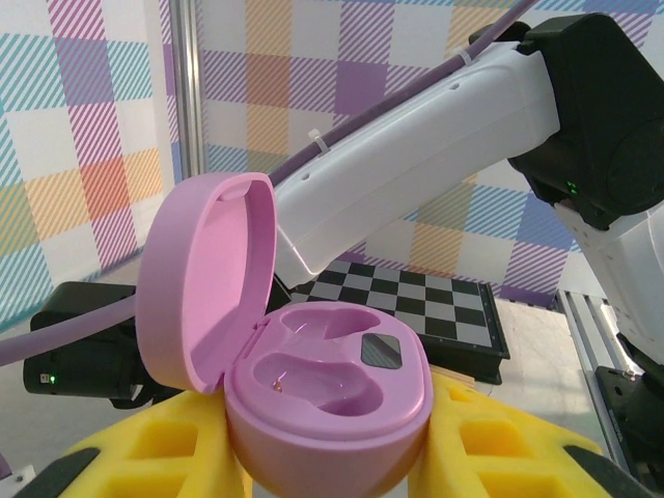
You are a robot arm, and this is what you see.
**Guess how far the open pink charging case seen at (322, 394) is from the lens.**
7.5 centimetres

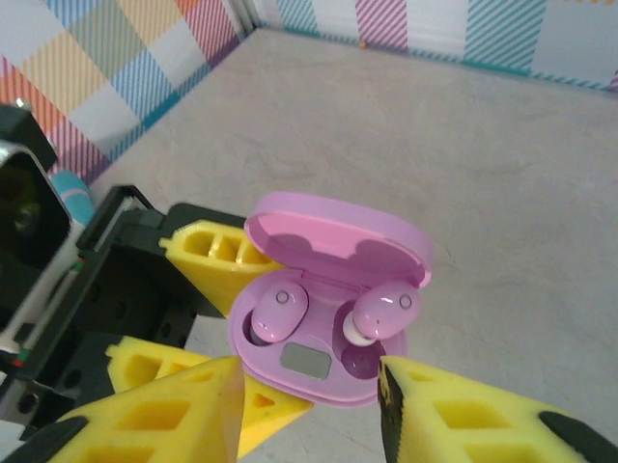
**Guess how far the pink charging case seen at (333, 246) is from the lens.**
12.5 centimetres

